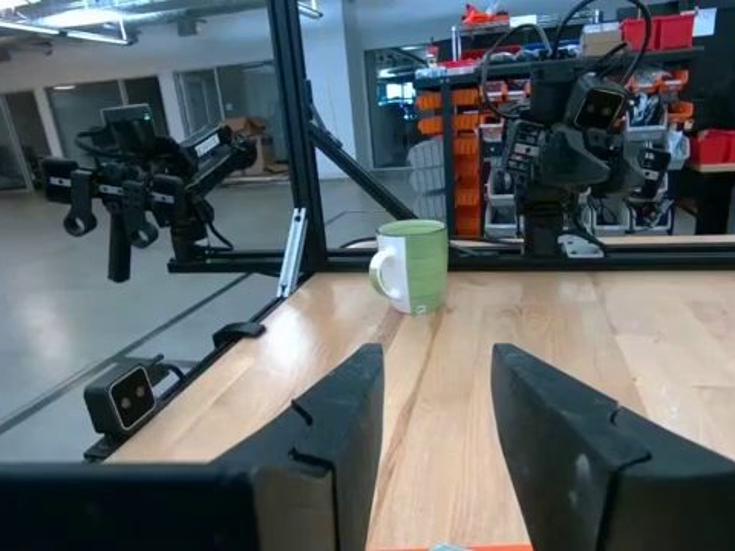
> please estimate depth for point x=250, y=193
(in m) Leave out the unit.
5.36
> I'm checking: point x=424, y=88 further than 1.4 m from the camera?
yep
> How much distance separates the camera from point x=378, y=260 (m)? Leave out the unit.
0.58
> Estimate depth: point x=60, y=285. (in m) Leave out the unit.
3.80
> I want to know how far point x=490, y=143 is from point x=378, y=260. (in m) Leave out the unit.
2.16
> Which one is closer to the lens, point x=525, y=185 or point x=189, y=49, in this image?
point x=525, y=185
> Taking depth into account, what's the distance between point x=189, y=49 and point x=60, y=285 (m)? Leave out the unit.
2.91
